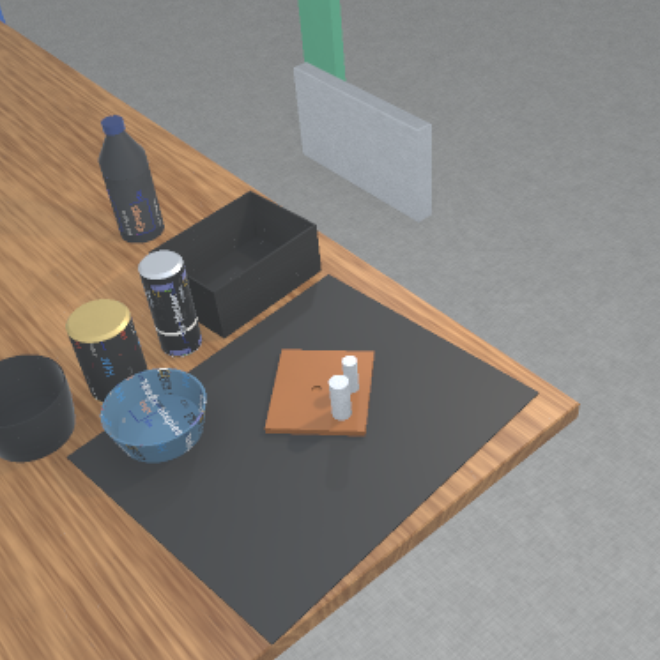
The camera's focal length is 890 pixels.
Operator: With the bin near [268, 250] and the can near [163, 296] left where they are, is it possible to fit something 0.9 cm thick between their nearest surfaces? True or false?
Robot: true
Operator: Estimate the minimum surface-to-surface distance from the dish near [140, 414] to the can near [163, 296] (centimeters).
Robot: 6.1
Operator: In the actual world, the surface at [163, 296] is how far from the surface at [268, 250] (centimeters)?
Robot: 25.5
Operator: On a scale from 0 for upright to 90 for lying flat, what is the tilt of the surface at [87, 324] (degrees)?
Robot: 90
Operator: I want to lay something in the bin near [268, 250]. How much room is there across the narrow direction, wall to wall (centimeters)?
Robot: 12.6
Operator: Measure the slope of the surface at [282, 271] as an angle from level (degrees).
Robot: 90
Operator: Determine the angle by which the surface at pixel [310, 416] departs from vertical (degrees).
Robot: 90
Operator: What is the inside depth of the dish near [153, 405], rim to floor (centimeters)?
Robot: 3.3
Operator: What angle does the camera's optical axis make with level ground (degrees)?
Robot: 42
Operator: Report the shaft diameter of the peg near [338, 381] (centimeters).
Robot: 2.3
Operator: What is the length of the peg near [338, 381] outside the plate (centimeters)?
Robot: 5.1
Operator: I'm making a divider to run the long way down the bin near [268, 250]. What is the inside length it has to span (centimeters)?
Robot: 17.5
